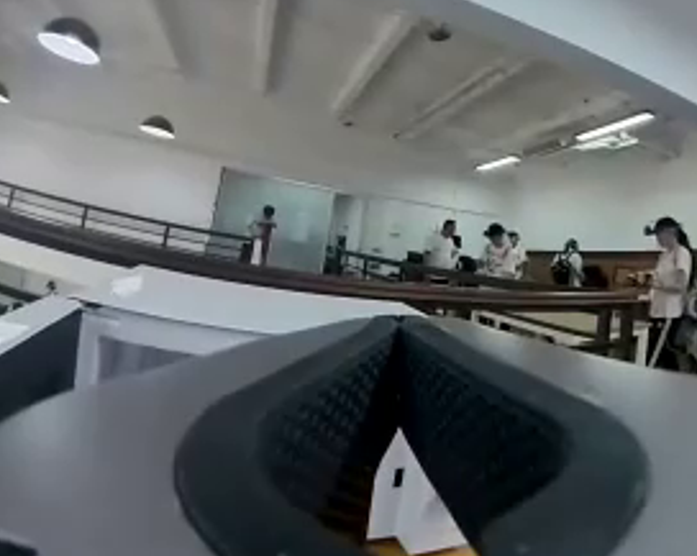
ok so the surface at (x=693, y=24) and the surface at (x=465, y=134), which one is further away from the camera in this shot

the surface at (x=465, y=134)

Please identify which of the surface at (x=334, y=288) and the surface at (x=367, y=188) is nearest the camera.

the surface at (x=334, y=288)

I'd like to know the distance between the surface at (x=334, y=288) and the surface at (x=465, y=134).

approximately 4.65 m

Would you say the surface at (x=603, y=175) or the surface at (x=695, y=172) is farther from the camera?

the surface at (x=603, y=175)

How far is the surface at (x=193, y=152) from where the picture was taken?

approximately 4.85 m

